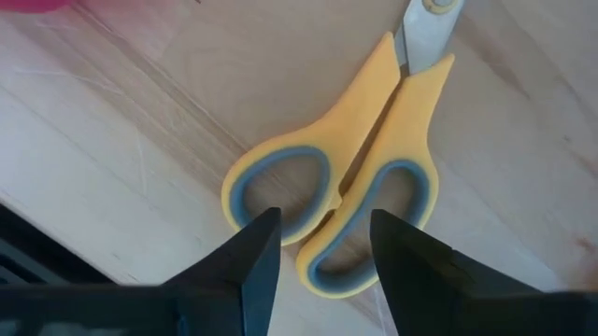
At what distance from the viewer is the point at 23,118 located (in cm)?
11.3

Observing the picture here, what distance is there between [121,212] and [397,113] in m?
0.113

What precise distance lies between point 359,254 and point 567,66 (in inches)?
3.84

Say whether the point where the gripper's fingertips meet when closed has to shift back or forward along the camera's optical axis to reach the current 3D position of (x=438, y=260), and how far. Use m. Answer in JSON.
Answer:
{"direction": "back", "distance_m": 0.044}

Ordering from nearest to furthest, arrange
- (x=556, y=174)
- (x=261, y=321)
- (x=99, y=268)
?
(x=261, y=321) → (x=556, y=174) → (x=99, y=268)

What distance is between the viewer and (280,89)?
4.19 inches

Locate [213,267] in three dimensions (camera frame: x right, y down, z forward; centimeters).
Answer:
(-1.7, 1.9, 6.0)

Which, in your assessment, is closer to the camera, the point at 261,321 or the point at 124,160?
the point at 261,321

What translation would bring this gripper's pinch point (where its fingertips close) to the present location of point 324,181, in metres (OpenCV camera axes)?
(-0.001, -0.014, 0.001)

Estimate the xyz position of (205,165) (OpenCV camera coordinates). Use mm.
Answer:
(-35, -2, 116)

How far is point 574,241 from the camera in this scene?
11.9 centimetres

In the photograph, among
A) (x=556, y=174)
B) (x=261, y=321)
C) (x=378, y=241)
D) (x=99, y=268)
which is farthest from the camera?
(x=99, y=268)

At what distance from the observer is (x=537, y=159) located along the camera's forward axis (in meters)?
0.110

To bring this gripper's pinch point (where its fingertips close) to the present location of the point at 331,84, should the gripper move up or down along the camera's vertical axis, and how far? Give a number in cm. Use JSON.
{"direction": "up", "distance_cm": 4.8}

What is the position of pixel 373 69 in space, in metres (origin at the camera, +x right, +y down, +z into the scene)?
(0.025, -0.033, 0.098)

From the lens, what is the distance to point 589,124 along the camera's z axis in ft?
0.346

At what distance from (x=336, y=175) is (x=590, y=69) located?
9.1 cm

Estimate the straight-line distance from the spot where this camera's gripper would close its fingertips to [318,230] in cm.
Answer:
1.2

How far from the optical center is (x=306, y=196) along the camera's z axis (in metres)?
0.117

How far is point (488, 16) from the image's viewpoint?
96 millimetres

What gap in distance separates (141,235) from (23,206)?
0.161ft

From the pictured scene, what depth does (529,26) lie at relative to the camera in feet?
0.318

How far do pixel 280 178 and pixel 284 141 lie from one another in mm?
16

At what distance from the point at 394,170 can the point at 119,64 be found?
0.346ft

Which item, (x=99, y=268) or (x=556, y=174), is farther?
(x=99, y=268)

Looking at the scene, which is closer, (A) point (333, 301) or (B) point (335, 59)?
(B) point (335, 59)

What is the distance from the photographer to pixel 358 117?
0.102 m
